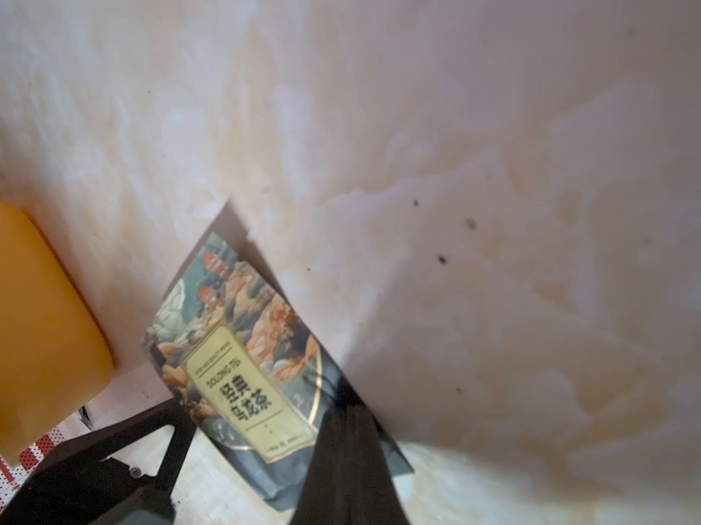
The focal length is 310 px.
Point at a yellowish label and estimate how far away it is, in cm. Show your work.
Pixel: (246, 398)
Opposite edges: (200, 342), (291, 452)
Span in pixels = √((291 − 200)² + (452 − 342)²) = 143 px
Actual span ≈ 5.1 cm
Depth = focal length × actual span ÷ span in pixels = 310 × 5.1 ÷ 143 = 11.1 cm
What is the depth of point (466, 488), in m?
0.083
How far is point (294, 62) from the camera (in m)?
0.067
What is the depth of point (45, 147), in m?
0.155
